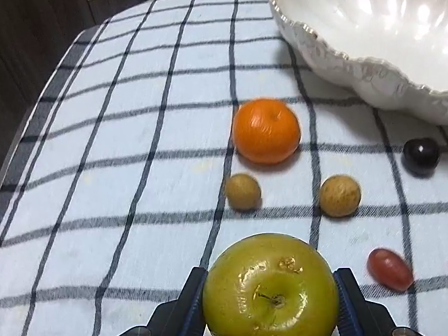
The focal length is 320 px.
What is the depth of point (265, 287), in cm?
9.2
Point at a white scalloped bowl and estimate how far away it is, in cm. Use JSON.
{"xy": [424, 49], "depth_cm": 30.2}
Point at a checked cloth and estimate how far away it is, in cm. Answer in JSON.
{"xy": [109, 201], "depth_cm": 20.4}
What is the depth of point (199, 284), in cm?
10.1
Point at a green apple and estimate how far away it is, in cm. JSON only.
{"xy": [269, 291], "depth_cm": 9.2}
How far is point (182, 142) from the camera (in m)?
0.234
